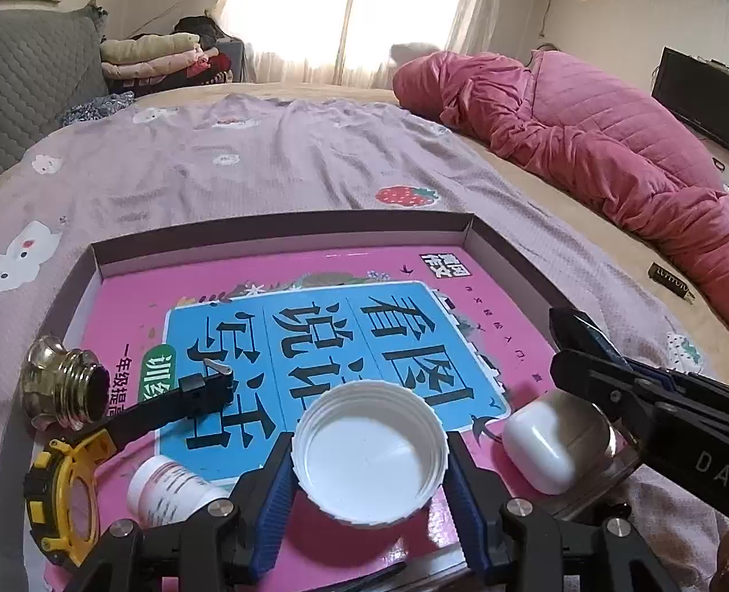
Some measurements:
Query: Can you tell if the surface at (132, 554) is closer to the camera than the surface at (356, 519)? Answer in JSON.
Result: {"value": true}
Query: How far back is the surface at (372, 105) relative to the surface at (375, 259), as seen by the camera, in centimetres? Answer in JSON.
Result: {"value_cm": 54.6}
Query: How much further away from here is the surface at (603, 177) than the surface at (244, 382), in centimetres? Answer in JSON.
Result: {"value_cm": 40.1}
Query: How far does the surface at (575, 173) sit from the surface at (603, 177), in centimetres? Answer in JSON.
Result: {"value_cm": 6.4}
Query: How far is the surface at (244, 382) located from the surface at (372, 105), in centimetres? Answer in JSON.
Result: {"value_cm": 84.1}
Query: What's the distance from my viewpoint to the surface at (575, 173), in centimetres? Answer in JSON.
Result: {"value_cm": 60.0}
Query: What distance separates the surface at (132, 554) from the surface at (356, 519), in centimetres? Answer in JSON.
Result: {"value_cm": 6.4}
